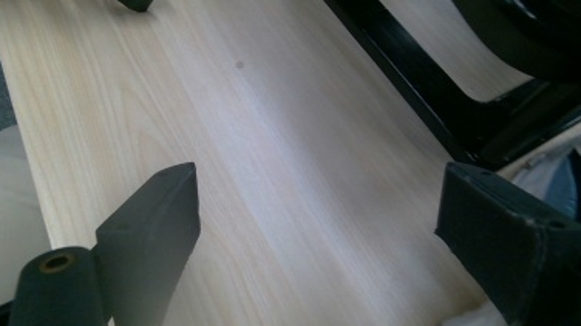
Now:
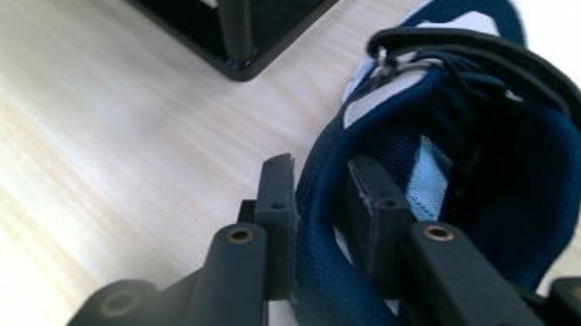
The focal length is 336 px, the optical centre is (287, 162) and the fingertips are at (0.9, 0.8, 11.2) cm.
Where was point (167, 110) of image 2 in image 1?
[400, 184]
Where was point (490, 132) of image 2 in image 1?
out of view
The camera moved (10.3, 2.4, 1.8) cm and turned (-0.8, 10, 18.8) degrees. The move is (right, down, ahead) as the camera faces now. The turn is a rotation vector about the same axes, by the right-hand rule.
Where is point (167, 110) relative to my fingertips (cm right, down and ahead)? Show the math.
In image 1: (400, 184)
Lens distortion: small
Without the rotation = (400, 184) rotated by (0.8, -10, -18.8) degrees = (339, 152)
Parallax in x = 339 − 167 = 172 px
Pixels from centre = 339 − 287 = 52 px
Depth = (focal length × move right − pixels from centre × move ahead) ÷ parallax = (336 × 10.3 − 52 × 1.8) ÷ 172 = (3460.8 − 93.6) ÷ 172 = 3367.2 ÷ 172 = 19.6 cm
Right of the camera = (x − centre x) × depth ÷ focal length = (167 − 287) × 19.6 ÷ 336 = -7.0 cm
Down from the camera = (y − centre y) × depth ÷ focal length = (110 − 162) × 19.6 ÷ 336 = -3.0 cm
From the fingertips = (right, down, depth) − fingertips = (-7.0, -3.0, 19.6) − (0.9, 0.8, 11.2) = (-7.9, -3.8, 8.4) cm
Is that point where the fingertips would close? no
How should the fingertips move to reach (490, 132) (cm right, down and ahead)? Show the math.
In image 1: out of view, so can't triangulate
Depth by eye ≈ 10.2 cm
Right of the camera = (x − centre x) × depth ÷ focal length = (490 − 287) × 10.2 ÷ 336 = 6.2 cm
Down from the camera = (y − centre y) × depth ÷ focal length = (132 − 162) × 10.2 ÷ 336 = -0.9 cm
From the fingertips = (right, down, depth) − fingertips = (6.2, -0.9, 10.2) − (0.9, 0.8, 11.2) = (5.3, -1.7, -1.0) cm
Is that point where the fingertips would close? no
